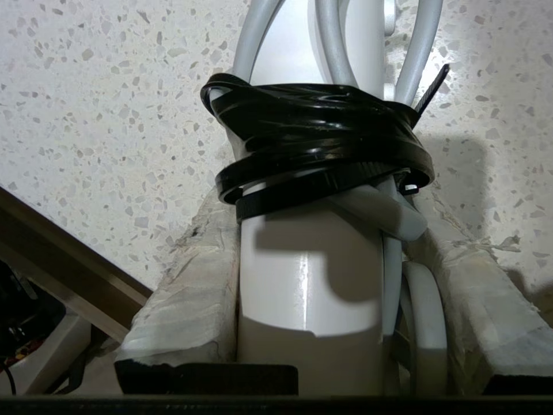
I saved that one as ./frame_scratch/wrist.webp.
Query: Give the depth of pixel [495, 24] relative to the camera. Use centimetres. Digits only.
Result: 12.0
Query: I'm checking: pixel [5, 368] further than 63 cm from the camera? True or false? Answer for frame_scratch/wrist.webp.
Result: True
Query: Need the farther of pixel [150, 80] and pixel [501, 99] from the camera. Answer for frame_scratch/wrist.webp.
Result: pixel [150, 80]
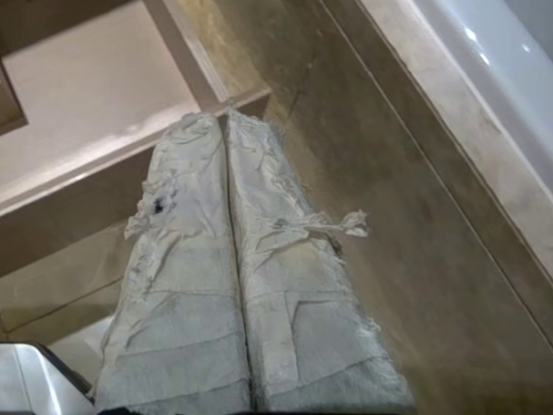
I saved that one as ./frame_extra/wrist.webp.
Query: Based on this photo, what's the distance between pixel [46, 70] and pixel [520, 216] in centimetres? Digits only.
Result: 66.0
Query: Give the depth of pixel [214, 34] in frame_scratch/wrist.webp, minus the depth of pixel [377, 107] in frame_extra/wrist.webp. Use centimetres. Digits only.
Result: -48.9
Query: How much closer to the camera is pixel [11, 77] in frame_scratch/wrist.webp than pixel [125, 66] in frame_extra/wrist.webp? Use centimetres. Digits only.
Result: 69.4
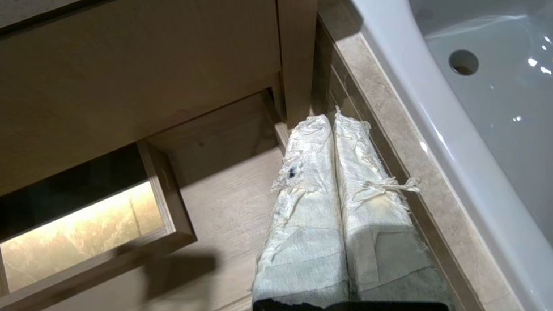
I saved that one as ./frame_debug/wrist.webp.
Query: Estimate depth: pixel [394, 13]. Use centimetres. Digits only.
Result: 50.6
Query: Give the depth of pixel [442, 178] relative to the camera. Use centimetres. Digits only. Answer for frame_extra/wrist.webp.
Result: 57.7
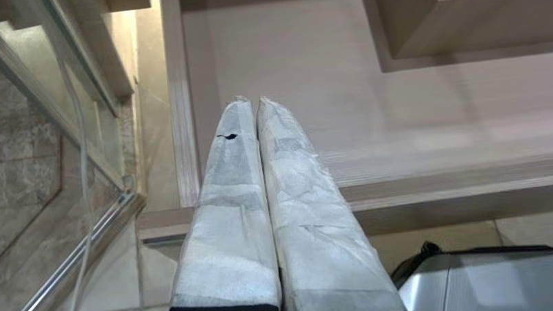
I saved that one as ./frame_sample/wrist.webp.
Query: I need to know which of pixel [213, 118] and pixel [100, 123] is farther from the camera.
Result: pixel [100, 123]
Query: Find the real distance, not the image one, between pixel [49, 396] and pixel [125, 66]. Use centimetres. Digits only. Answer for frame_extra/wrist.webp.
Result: 48.0
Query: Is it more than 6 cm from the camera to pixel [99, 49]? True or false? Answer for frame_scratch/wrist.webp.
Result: True
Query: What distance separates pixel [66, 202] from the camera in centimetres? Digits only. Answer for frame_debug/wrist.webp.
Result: 85.4
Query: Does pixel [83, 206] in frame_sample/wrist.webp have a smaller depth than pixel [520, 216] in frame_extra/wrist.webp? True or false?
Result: False
